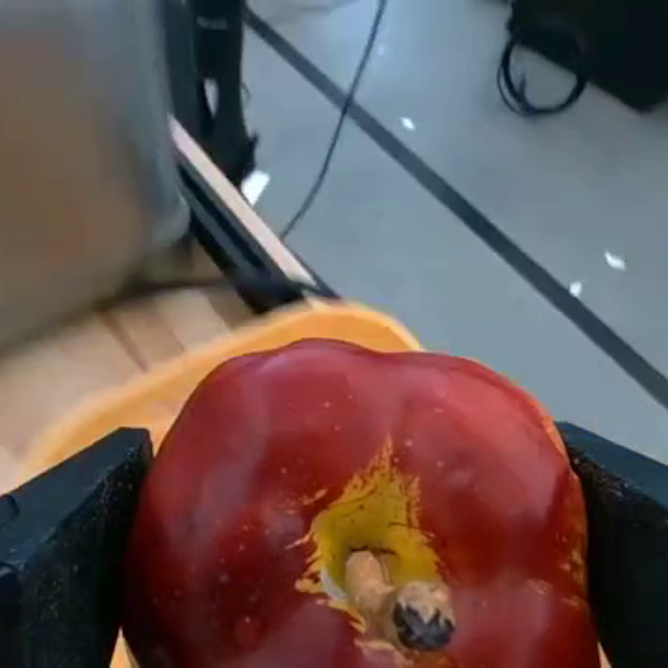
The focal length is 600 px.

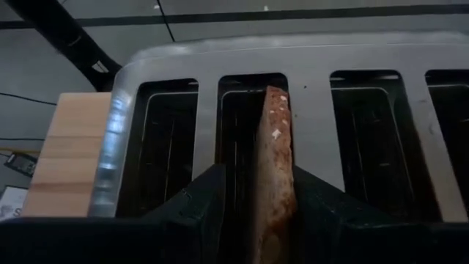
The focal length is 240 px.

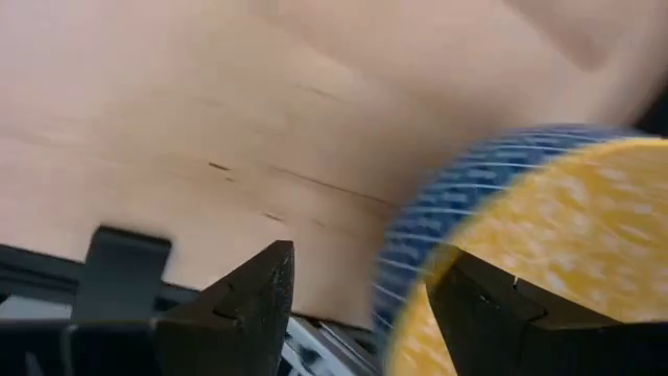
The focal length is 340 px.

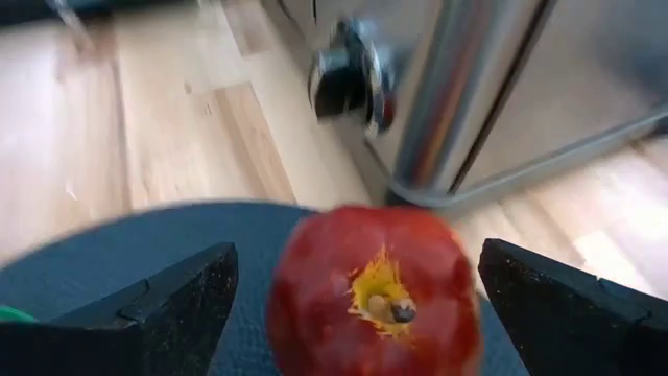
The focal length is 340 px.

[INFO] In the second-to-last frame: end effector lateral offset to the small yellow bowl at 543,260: Right 77 mm.
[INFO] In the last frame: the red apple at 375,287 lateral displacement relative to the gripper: Right 2 mm.
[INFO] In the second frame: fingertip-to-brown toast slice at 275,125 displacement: Right 5 mm / up 27 mm / back 7 mm.
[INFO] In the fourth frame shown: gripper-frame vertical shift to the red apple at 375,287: Down 3 mm.
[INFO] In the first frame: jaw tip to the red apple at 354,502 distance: 34 mm.
